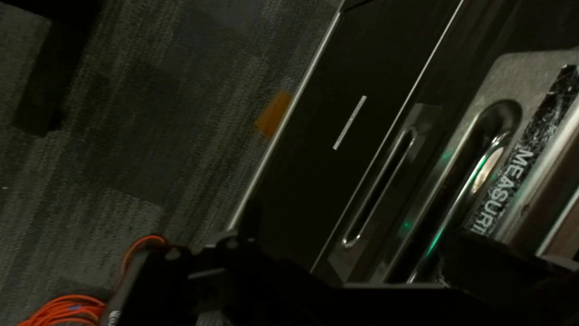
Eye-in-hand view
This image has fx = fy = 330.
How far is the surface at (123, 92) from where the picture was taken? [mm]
875 millimeters
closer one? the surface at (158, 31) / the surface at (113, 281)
the surface at (158, 31)
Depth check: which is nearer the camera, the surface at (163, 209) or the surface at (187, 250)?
the surface at (187, 250)
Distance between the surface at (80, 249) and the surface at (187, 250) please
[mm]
1055 millimeters
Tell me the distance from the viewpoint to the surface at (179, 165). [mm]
969 millimeters
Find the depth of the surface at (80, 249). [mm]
968 millimeters
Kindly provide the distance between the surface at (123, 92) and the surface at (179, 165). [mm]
243 millimeters
